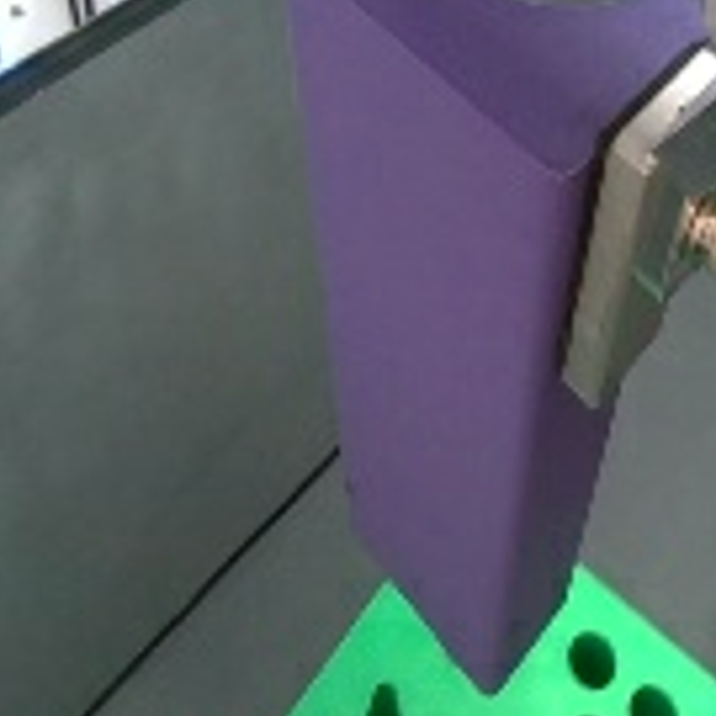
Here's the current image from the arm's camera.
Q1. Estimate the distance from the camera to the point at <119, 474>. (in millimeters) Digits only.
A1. 431

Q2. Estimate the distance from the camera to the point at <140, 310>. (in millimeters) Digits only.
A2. 439

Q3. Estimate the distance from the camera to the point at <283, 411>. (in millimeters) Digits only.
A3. 478

